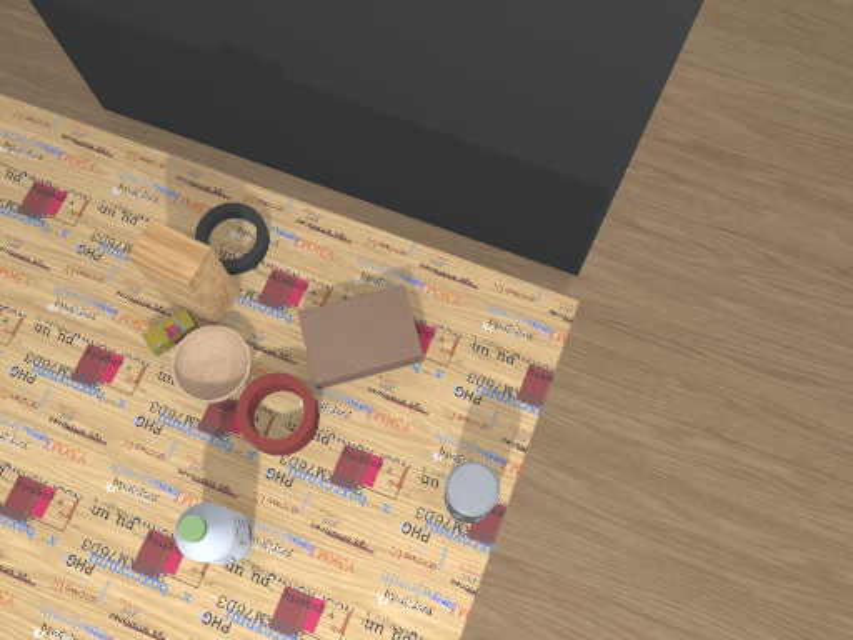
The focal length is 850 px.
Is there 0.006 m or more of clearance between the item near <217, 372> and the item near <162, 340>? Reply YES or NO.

YES

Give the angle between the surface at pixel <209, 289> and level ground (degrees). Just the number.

90

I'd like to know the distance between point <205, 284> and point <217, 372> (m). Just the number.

0.151

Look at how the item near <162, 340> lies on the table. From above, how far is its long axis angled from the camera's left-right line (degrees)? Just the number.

34

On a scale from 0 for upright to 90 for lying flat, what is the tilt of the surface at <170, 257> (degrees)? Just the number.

90

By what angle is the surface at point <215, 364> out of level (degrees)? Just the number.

1

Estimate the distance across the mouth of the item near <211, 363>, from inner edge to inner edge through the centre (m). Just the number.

0.101

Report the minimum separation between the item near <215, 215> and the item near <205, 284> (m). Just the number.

0.013

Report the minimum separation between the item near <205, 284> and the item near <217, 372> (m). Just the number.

0.007

